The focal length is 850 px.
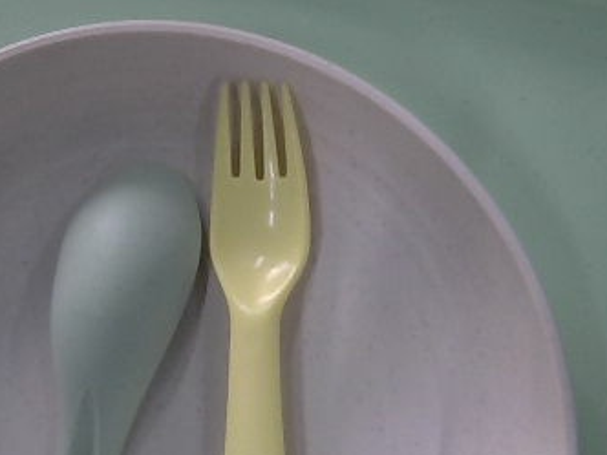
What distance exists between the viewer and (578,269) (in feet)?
0.71

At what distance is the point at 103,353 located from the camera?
0.20 metres

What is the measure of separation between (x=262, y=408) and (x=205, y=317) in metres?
0.03

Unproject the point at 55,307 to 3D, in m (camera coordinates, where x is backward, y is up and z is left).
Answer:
(-0.207, -0.020, 0.062)

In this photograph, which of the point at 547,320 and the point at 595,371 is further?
the point at 595,371

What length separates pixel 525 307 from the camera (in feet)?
0.63

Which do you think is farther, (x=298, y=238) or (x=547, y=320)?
(x=298, y=238)

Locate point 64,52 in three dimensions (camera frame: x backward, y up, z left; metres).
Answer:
(-0.198, 0.042, 0.057)

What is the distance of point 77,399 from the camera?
20.7 cm

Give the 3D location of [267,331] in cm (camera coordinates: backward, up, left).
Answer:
(-20.7, -2.5, 0.9)

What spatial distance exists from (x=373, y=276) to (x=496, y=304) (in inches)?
1.23

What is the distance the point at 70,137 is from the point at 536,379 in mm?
127

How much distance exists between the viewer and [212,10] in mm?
224

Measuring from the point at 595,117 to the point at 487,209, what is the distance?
48 millimetres

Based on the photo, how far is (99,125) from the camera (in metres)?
0.21

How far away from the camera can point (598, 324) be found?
21.5 cm

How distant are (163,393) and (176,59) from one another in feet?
0.28

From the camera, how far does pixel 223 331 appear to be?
0.22 m

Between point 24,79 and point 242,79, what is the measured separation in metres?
0.05

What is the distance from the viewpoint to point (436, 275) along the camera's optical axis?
21.0cm
